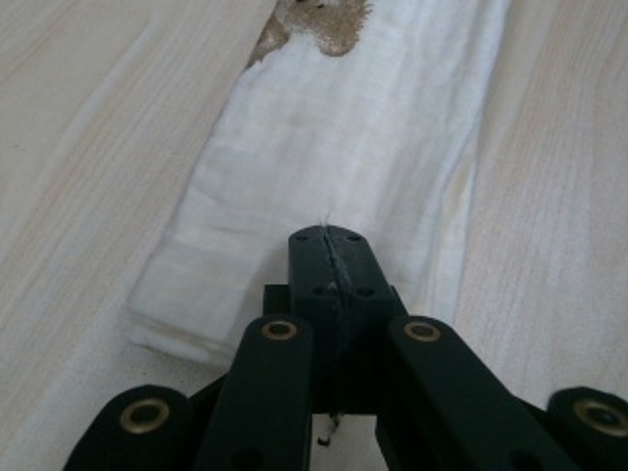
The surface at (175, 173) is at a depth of 12.5 centimetres.
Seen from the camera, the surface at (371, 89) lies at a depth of 13.5 centimetres.
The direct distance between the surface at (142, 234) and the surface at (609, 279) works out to 13.1 centimetres.
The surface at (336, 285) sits 8.2 centimetres from the camera.
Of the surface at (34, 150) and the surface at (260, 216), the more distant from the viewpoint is the surface at (34, 150).
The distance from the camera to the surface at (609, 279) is 12.2 centimetres.
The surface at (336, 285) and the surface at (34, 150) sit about 10.6 centimetres from each other.
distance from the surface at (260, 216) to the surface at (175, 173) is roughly 3.9 centimetres
